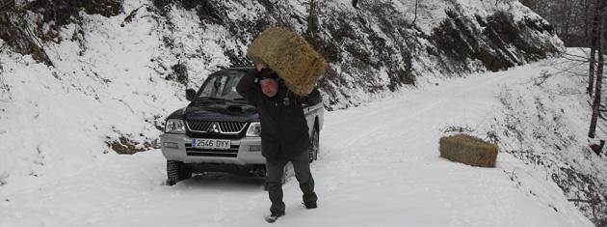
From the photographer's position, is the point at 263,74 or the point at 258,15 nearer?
the point at 263,74

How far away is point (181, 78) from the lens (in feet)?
46.3

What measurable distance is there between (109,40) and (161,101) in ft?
8.16

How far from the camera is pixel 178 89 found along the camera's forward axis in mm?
13648

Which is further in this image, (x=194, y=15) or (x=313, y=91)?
(x=194, y=15)

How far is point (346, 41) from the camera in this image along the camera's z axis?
82.4ft

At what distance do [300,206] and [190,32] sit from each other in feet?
35.6

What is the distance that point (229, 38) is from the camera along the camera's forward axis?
1741 cm

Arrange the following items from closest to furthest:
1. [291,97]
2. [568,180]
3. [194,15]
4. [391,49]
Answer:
1. [291,97]
2. [568,180]
3. [194,15]
4. [391,49]

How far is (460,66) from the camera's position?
36750 millimetres

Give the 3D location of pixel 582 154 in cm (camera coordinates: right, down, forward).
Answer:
(1097, 159, 2053)

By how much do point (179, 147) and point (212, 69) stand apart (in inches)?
328

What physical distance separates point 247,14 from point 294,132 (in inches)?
565

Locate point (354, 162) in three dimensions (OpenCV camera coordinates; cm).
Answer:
(91, 88, 934)

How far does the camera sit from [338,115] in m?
17.8

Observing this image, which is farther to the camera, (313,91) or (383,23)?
(383,23)

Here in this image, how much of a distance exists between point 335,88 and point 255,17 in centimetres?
410

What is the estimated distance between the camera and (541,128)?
21094 mm

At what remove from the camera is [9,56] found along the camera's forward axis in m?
10.2

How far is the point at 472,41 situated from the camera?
40656 millimetres

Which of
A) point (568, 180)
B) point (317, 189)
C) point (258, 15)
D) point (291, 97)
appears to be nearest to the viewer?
point (291, 97)

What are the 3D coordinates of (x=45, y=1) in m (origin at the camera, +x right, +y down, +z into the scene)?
(-6.20, -2.69, 12.55)

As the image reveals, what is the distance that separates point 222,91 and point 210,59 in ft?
24.5
